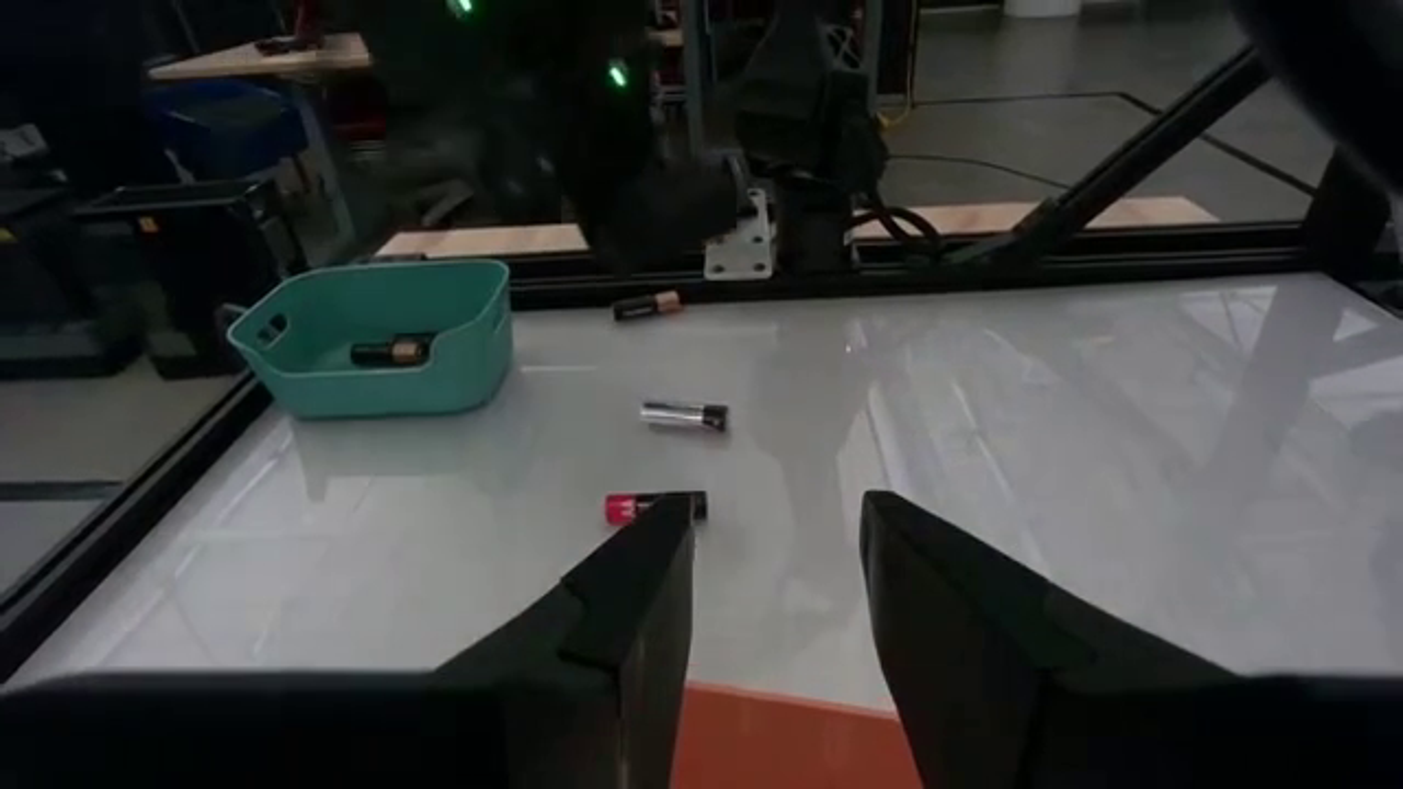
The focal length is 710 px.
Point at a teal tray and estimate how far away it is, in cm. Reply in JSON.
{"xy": [378, 336], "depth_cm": 50.0}
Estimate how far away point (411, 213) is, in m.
3.294
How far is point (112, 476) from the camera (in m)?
1.802
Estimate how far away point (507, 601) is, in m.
0.308
